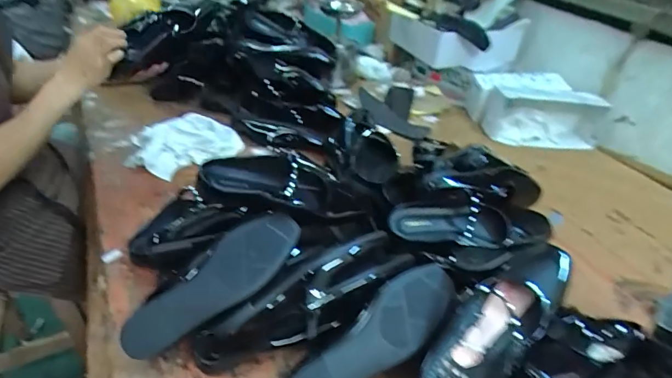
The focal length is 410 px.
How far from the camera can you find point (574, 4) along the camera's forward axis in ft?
3.53

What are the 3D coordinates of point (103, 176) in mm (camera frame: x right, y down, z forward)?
(-452, -24, 801)

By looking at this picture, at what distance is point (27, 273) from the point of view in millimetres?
756

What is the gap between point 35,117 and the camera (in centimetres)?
72.2

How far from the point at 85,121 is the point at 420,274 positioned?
0.87 meters

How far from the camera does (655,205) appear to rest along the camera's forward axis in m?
0.92

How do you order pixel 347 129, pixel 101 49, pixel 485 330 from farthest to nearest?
1. pixel 347 129
2. pixel 101 49
3. pixel 485 330

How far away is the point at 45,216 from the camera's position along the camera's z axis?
768 millimetres

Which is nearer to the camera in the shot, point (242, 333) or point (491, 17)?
point (242, 333)

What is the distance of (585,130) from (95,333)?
47.42 inches

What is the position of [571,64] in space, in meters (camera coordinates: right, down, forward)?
(0.718, -0.380, 1.255)

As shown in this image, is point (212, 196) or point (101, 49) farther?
point (101, 49)

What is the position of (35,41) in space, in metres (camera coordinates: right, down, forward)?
(-1.272, -0.624, 1.748)

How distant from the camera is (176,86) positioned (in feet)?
3.46

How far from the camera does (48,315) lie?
127.2 centimetres

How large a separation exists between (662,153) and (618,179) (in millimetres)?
147

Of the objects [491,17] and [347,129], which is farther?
[491,17]

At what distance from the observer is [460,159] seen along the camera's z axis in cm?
69.7

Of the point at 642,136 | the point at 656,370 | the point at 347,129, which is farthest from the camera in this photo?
the point at 642,136

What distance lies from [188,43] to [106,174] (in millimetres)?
348

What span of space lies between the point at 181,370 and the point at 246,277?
0.448 ft

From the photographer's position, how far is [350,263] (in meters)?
0.51

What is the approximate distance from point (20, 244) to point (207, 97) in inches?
20.20
